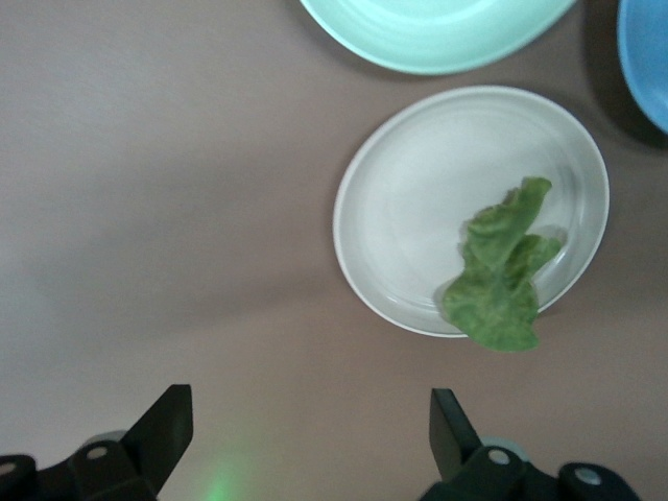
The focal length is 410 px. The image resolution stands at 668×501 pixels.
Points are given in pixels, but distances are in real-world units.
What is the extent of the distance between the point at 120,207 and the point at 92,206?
0.93 inches

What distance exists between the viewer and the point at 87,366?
0.41 m

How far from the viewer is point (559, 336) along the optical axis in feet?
1.22

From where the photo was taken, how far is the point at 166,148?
0.31 m

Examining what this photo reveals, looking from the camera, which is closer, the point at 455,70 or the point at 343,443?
the point at 455,70

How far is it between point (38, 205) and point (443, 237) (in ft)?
1.10

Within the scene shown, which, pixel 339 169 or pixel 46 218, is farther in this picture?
pixel 46 218

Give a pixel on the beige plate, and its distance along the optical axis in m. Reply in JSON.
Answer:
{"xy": [406, 208], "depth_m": 0.317}

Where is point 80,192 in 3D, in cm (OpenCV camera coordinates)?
(-20.8, -5.1, 32.5)

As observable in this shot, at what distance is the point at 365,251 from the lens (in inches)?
13.02

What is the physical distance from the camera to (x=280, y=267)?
1.148 feet

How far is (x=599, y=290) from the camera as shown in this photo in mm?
348

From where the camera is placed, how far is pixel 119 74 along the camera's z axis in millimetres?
283

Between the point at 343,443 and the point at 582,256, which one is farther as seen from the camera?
the point at 343,443

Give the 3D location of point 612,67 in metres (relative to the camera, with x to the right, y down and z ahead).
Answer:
(0.185, -0.126, 0.270)

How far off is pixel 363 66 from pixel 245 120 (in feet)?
0.30

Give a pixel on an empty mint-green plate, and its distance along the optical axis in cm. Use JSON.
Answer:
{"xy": [439, 31], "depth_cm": 25.2}

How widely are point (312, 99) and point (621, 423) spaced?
443 mm

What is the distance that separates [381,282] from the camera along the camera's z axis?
1.125 feet
